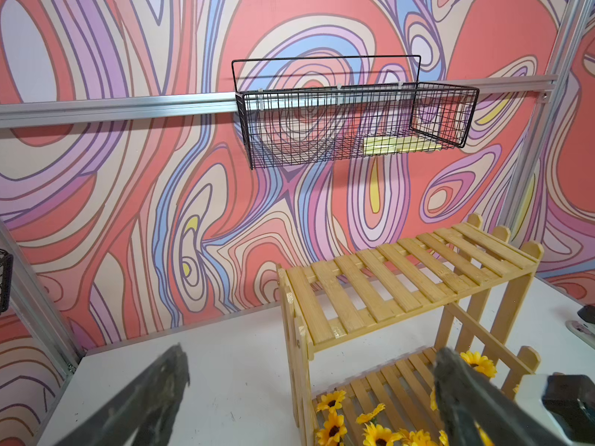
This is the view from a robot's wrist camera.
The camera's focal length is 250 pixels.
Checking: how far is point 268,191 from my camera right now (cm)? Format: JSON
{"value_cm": 56.1}

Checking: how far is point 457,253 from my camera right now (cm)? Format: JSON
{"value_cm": 30.1}

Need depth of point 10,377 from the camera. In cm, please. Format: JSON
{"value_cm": 45.0}

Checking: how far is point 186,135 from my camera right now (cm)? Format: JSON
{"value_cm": 47.4}

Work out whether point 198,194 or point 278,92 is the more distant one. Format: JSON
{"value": "point 198,194"}

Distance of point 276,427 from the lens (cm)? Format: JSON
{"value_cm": 41.0}

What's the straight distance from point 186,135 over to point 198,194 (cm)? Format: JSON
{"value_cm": 11.0}

